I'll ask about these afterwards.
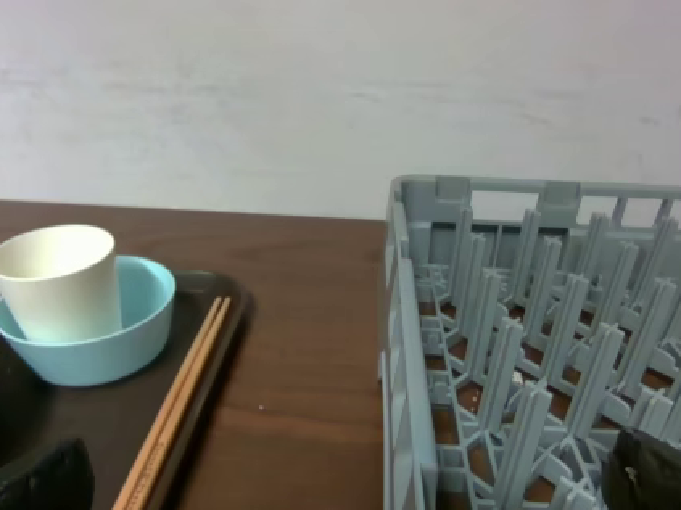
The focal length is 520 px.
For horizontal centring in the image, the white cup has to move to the right.
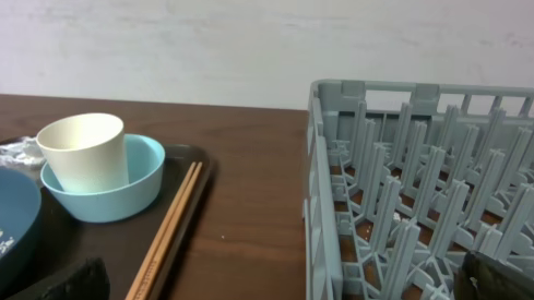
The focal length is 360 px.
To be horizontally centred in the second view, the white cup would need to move right.
